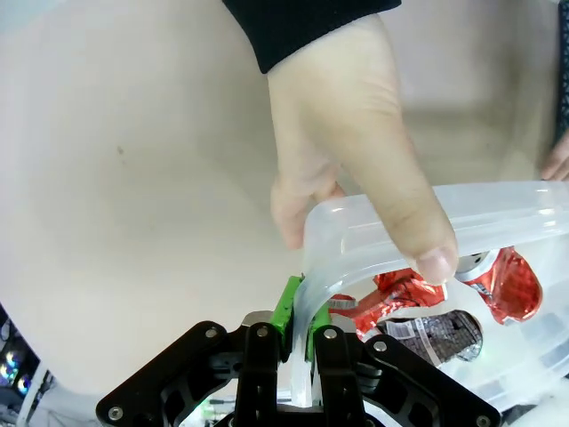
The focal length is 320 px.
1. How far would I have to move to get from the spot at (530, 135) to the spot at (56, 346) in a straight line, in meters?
0.780 meters
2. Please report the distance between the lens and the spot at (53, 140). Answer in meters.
0.275 meters
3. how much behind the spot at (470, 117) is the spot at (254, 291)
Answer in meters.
0.077 meters
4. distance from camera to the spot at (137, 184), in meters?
0.311 meters
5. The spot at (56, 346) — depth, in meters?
0.414 meters
